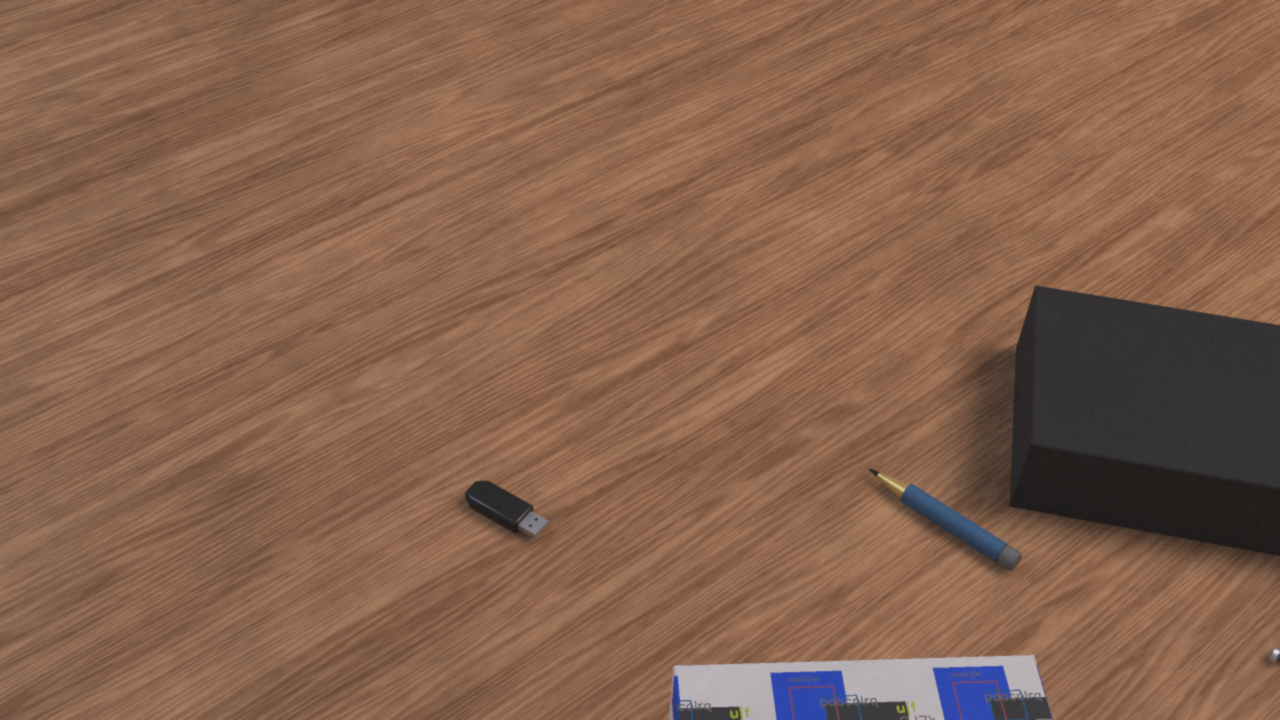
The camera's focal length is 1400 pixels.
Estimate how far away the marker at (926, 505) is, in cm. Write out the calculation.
Physical span ≈ 9.8 cm
Edge pixels: (869, 469), (1018, 563)
Span in the image = √((1018 - 869)² + (563 - 469)²) = 176 px
Depth = focal length · physical span / span in the image = 1400 · 9.8 / 176 = 78.0 cm
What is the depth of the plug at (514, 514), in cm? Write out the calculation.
Physical span ≈ 4.9 cm
Edge pixels: (468, 488), (543, 530)
Span in the image = √((543 - 468)² + (530 - 488)²) = 86 px
Depth = focal length · physical span / span in the image = 1400 · 4.9 / 86 = 79.8 cm
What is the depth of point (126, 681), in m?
0.699
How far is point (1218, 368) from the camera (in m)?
0.801
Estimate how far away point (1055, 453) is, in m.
0.757
